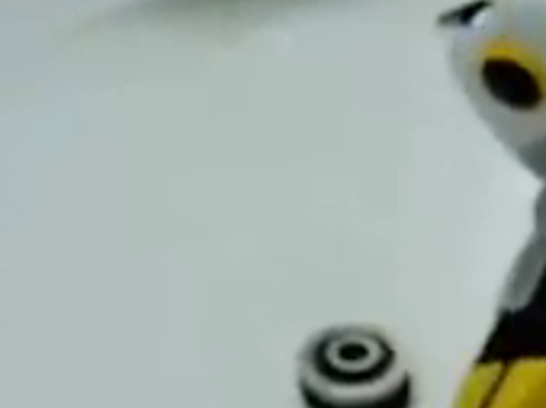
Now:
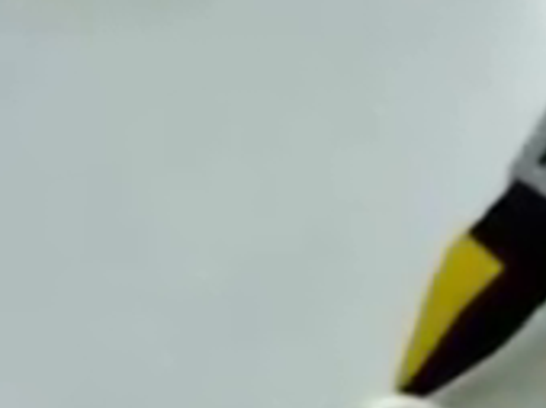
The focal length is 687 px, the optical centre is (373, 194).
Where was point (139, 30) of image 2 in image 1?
[181, 81]
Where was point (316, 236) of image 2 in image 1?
[315, 233]
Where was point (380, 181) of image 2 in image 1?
[366, 196]
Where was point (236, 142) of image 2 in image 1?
[259, 169]
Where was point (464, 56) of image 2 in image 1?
[444, 100]
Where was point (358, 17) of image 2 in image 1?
[361, 69]
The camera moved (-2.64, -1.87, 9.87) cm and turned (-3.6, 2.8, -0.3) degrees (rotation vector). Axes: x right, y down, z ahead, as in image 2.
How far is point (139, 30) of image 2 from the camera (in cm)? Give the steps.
Same point in image 1: (181, 81)
Lens distortion: too large to triangulate
Depth by eye ≈ 46.2 cm
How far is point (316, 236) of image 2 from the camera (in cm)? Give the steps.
Same point in image 1: (315, 233)
Lens distortion: small
Corrected for the turn = (315, 233) rotated by (3.6, -2.8, 0.3) degrees = (281, 189)
Parallax in y = 189 - 236 = -47 px
Pixels from centre = 189 - 194 = -5 px
Depth = (focal length × move down - pixels from centre × move ahead) / parallax = (687 × (-1.87) - (-5) × 9.87) / (-47) = (-1284.69 - (-49.35)) / (-47) = -1235.34 / (-47) = 26.3 cm
